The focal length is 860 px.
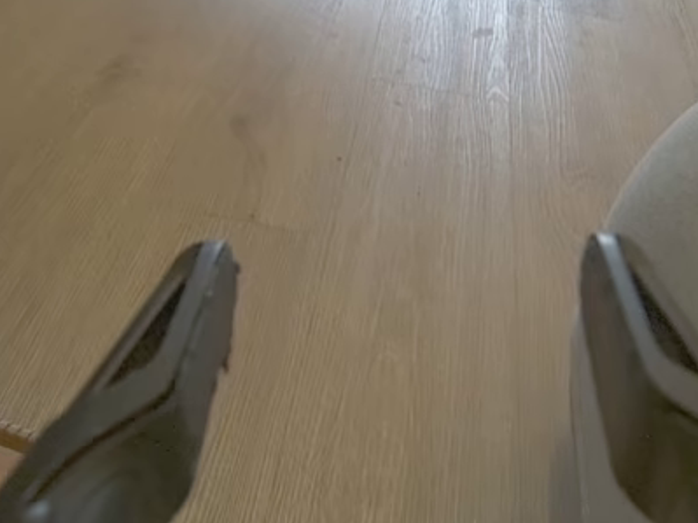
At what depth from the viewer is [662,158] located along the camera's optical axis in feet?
1.634

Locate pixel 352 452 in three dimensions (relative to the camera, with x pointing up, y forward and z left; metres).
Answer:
(-0.140, 0.679, -0.003)

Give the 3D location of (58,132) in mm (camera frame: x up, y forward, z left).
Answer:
(135, 914, 302)

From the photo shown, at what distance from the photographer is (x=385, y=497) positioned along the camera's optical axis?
65.5 centimetres

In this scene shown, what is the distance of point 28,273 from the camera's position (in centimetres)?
77.2

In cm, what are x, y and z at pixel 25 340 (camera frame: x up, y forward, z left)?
(-6.0, 72.1, 25.5)

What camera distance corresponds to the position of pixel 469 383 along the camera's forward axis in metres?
0.734

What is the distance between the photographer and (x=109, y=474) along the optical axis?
0.085 m

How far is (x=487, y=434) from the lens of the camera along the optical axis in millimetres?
702

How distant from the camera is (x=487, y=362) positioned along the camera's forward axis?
0.753 m

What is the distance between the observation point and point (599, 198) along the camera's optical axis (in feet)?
3.036

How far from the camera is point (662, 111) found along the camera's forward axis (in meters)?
1.073

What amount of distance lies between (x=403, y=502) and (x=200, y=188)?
0.378m

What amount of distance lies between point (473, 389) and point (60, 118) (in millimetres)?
522

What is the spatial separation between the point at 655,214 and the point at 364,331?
338 mm
